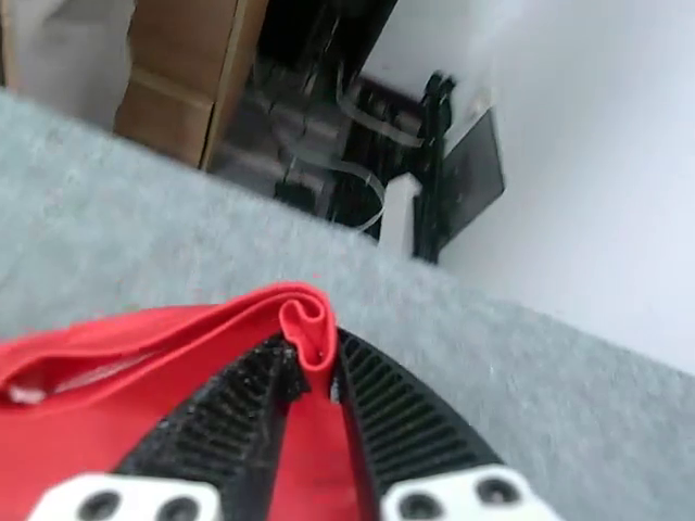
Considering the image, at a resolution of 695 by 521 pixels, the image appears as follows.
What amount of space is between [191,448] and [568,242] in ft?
1.783

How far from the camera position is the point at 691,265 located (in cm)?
40.4

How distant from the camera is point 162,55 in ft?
2.740

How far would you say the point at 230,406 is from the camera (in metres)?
0.098

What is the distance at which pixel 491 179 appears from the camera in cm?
74.0

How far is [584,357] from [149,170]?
0.954ft

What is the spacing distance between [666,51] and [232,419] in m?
0.575

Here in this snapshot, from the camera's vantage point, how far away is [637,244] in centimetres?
46.0

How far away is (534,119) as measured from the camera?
2.250 ft

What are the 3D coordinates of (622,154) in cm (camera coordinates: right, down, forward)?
(29.0, -10.2, 51.1)

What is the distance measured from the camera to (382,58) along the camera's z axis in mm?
1114

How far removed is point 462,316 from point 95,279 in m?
0.206

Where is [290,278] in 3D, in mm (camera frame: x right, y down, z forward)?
(-29, 14, 281)

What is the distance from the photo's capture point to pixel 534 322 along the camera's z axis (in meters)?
0.317

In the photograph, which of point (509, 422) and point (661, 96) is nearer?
point (509, 422)

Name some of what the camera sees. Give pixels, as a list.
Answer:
- red shirt (163,359)

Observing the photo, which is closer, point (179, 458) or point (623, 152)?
point (179, 458)

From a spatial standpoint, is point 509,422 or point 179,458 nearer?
point 179,458
